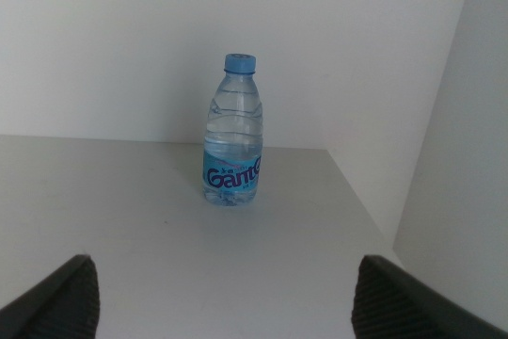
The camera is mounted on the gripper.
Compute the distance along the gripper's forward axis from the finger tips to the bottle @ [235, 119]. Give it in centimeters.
35.8 centimeters along the approach axis.

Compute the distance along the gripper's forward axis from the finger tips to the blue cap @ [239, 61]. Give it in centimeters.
36.9 centimeters along the approach axis.

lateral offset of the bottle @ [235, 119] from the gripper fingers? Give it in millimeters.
Probably 24 millimeters to the right.

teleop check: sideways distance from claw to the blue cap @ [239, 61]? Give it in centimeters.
Estimate: 2.7 centimeters to the right.

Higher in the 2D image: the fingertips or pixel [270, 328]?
In the 2D image, the fingertips appear higher than pixel [270, 328].

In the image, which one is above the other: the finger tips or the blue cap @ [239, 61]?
The blue cap @ [239, 61] appears above the finger tips in the image.

